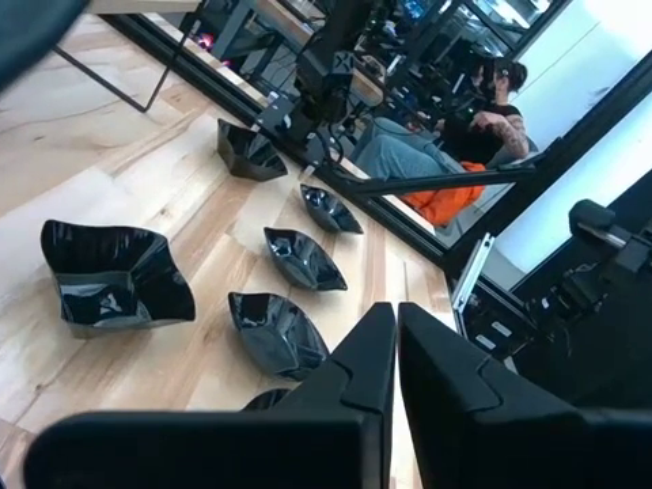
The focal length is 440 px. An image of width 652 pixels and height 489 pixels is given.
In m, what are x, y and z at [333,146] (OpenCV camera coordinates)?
(0.014, -0.169, 0.758)

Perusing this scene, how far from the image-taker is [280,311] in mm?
393

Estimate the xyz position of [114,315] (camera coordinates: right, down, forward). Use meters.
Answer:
(-0.142, 0.048, 0.306)

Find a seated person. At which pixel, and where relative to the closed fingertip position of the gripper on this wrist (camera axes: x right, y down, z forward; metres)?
(463, 136), offset (0.697, -0.579, 2.126)

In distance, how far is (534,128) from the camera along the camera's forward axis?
11.431 ft

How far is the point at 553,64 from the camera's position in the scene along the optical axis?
11.004ft

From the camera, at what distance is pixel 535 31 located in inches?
131.92

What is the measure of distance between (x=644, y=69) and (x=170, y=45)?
70.5 cm

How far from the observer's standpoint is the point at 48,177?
37.6 cm

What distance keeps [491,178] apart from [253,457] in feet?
2.38

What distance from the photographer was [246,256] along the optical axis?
18.19 inches

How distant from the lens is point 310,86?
2.189ft

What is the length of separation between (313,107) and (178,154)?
0.25 m

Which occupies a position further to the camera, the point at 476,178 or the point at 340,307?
the point at 476,178

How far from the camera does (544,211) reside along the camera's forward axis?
3.50 metres

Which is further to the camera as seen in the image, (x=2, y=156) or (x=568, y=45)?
(x=568, y=45)

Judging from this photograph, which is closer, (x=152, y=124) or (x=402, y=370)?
(x=402, y=370)

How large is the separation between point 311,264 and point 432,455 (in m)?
0.41
